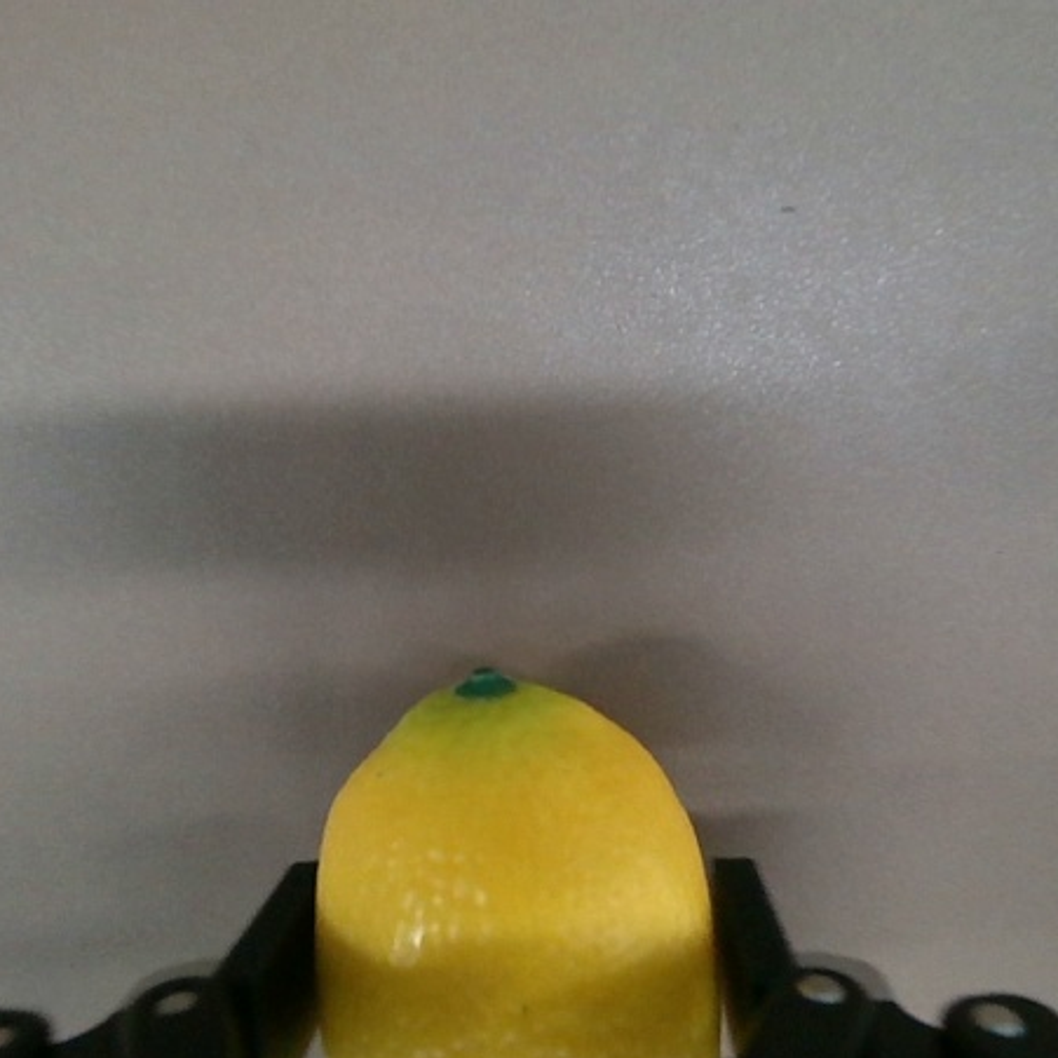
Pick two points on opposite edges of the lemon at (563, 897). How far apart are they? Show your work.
Real size ~ 5.3 cm
Edge pixels: (317, 897), (707, 897)
Apparent size = 707 - 317 = 390 px
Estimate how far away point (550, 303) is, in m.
0.142
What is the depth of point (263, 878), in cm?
16.0
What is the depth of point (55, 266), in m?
0.140
